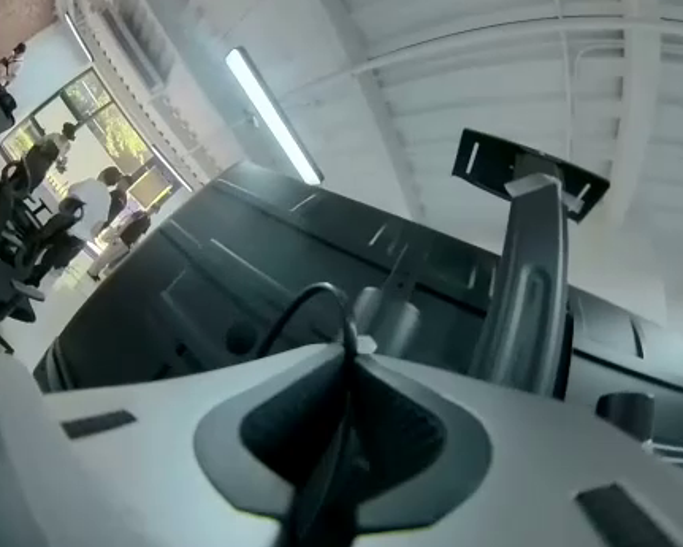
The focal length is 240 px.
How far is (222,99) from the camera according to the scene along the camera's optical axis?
189.7cm

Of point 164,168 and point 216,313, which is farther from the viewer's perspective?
point 164,168

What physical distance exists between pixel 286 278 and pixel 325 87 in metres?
1.61

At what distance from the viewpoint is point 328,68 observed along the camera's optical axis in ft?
3.98

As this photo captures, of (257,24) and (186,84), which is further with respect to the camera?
(186,84)

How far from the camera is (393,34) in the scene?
90.3 centimetres

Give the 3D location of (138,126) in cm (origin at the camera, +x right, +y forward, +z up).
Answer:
(-372.0, 303.0, 243.2)

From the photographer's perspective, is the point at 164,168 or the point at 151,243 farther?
the point at 164,168

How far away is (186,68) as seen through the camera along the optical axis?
1.75 m

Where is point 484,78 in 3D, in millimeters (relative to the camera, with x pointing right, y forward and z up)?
(787, 902, 1022)

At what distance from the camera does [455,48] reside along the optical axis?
0.84m

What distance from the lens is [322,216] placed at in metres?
0.41

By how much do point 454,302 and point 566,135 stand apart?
4.892 ft

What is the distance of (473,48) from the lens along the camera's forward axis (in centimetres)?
79.4

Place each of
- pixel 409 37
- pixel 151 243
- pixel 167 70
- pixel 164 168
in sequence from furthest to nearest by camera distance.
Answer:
pixel 164 168
pixel 167 70
pixel 409 37
pixel 151 243

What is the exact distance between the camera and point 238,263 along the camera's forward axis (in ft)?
0.82

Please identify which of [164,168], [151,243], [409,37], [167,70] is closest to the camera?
[151,243]

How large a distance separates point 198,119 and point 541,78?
151.22 inches

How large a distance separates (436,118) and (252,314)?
5.263 ft

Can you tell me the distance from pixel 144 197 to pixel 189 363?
5.58 meters

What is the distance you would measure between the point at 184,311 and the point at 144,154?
5725 millimetres

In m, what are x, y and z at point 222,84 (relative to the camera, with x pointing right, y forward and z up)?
(-1.202, 1.747, 1.778)

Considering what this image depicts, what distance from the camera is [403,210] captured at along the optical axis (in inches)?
76.72
